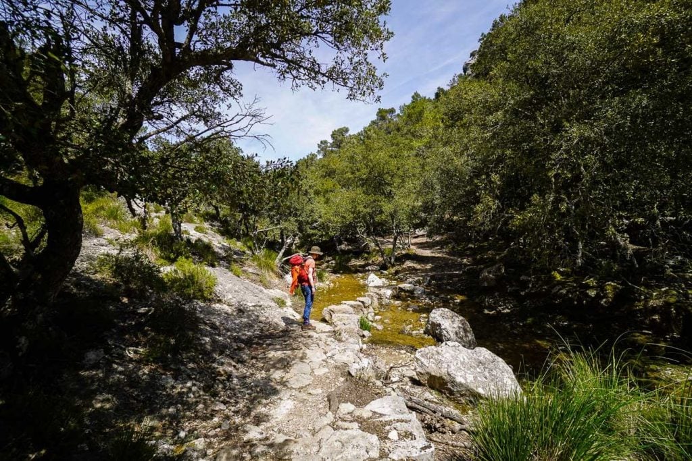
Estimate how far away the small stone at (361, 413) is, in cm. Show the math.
Edges: (352, 413), (372, 414)
Real size: about 36.7 cm
Size in the image = sqrt((372 - 352)^2 + (414 - 413)^2) = 20 px
Focal length: about 290 px
Depth = focal length * real size / size in the image = 290 * 36.7 / 20 = 532.1 cm
